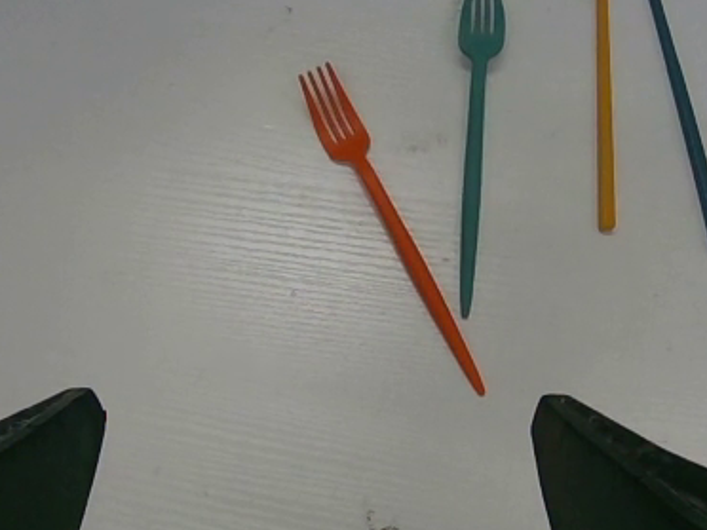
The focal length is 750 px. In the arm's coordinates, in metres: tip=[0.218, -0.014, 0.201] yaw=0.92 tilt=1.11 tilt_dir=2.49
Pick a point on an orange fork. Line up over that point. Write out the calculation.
Orange fork: at (394, 225)
Where the gripper would land: (335, 458)
Offset right in the picture ≈ 0.028 m
Offset up in the picture ≈ 0.109 m
Picture right, in the arm's axes = (cos(yaw), sin(yaw)) = (cos(0.92), sin(0.92)) = (0.606, 0.796)
Picture up, in the arm's axes = (-sin(yaw), cos(yaw)) = (-0.796, 0.606)
Move = offset right * picture right + offset up * picture up = 0.028 * (0.606, 0.796) + 0.109 * (-0.796, 0.606) = (-0.070, 0.088) m
Target = tip + move = (0.218, -0.014) + (-0.070, 0.088) = (0.148, 0.074) m
Length of the move = sqrt((-0.070)^2 + 0.088^2) = 0.112 m
Lined up before the move (within 0.02 m)? 0.112 >= 0.02, so no
